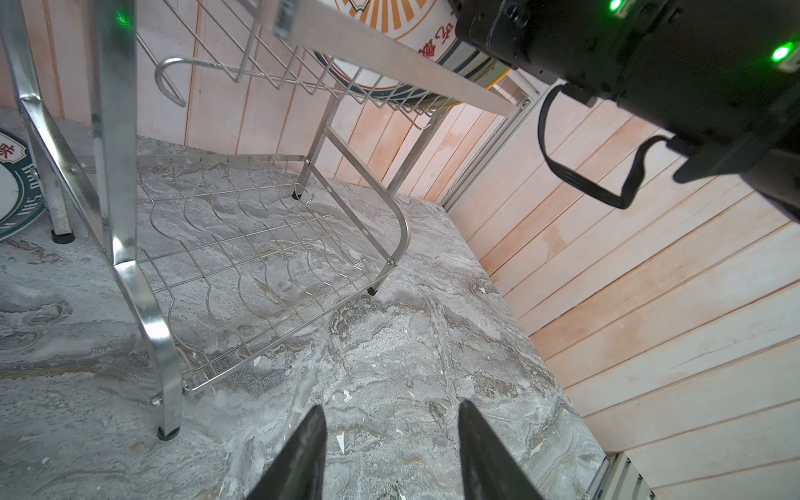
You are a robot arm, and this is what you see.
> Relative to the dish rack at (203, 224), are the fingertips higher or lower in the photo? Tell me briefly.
In the photo, the fingertips appear lower than the dish rack at (203, 224).
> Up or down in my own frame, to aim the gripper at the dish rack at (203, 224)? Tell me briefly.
You'd move down.
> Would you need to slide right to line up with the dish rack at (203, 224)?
nope
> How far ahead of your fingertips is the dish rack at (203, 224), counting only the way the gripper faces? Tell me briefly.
About 0.307 m, forward only.
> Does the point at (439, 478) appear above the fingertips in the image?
Nope.
